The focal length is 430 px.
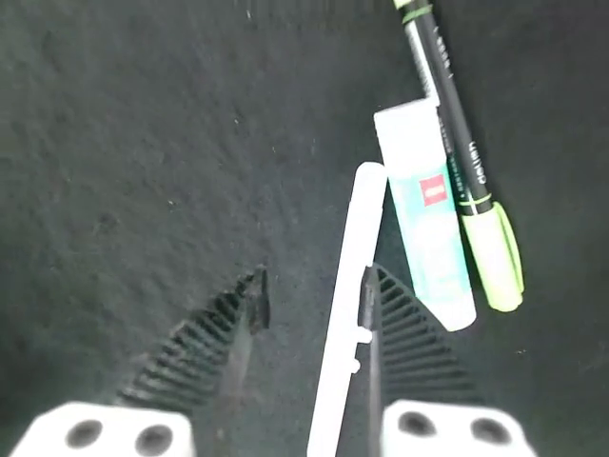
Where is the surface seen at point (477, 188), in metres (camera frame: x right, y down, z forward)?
(0.063, -0.012, 0.153)

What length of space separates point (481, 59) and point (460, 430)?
123 mm

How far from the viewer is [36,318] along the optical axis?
0.612 feet

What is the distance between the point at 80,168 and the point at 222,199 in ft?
0.185

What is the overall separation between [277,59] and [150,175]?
0.213 ft

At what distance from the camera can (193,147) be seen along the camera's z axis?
0.163 metres

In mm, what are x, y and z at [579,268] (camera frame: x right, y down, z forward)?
(107, 17, 165)

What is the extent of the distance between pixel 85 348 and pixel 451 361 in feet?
0.526

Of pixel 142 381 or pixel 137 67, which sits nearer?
pixel 142 381

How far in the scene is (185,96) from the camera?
6.25 inches

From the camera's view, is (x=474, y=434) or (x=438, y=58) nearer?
(x=474, y=434)

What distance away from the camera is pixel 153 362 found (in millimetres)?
92

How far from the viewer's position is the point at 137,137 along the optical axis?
0.538ft

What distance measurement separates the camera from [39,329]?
0.188 m

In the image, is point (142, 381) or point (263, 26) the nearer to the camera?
point (142, 381)

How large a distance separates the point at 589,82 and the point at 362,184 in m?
0.084

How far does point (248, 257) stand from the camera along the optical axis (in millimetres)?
173

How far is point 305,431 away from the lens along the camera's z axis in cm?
19.2

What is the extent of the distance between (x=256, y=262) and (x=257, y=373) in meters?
0.051

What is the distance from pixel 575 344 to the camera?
17.3 cm

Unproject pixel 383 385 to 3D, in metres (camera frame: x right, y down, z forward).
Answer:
(0.017, 0.032, 0.087)
